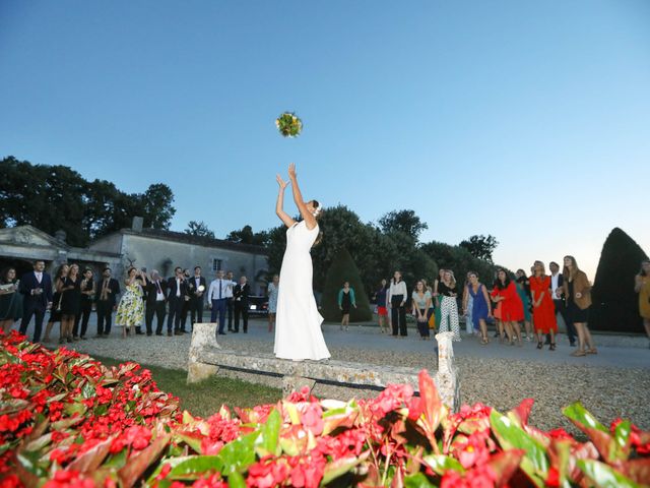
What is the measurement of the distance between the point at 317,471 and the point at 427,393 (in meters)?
0.44

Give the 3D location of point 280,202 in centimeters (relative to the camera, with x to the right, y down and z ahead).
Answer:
(-59, -55, 488)

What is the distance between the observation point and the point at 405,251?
160 ft

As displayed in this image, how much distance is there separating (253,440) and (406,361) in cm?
699

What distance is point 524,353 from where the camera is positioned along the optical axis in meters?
9.04

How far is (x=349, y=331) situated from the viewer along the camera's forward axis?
637 inches

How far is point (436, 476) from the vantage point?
41.2 inches

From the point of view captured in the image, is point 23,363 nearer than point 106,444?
No

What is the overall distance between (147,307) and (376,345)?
312 inches

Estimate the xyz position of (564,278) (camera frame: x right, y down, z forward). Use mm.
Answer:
(5978, 850, 9125)

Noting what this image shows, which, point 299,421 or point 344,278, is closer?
point 299,421

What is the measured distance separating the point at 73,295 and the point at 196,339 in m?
6.66

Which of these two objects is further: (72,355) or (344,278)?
(344,278)

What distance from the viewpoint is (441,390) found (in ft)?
11.4

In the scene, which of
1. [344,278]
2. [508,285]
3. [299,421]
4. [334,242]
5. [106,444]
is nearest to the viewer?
[106,444]

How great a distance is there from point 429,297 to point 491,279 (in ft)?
217

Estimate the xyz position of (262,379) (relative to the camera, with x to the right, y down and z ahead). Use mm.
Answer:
(-1087, 2359, 6352)

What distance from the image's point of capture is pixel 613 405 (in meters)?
4.84

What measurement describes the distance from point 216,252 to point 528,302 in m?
34.0

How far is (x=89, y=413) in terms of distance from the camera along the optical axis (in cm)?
226

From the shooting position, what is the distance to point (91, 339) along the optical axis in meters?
11.3

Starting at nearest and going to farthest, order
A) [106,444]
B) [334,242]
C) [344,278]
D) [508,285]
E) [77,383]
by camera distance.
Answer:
1. [106,444]
2. [77,383]
3. [508,285]
4. [344,278]
5. [334,242]

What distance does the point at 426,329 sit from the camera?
1274cm
